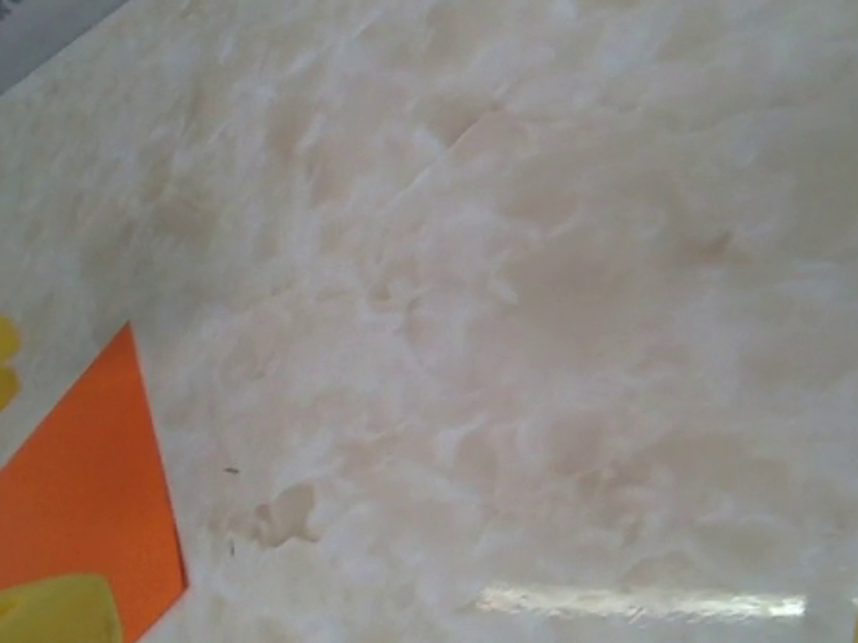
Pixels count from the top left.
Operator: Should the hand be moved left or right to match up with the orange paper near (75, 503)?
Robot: Left
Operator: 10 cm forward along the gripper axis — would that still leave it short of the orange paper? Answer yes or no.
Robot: Yes
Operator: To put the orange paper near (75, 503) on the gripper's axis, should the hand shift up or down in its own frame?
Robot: Down
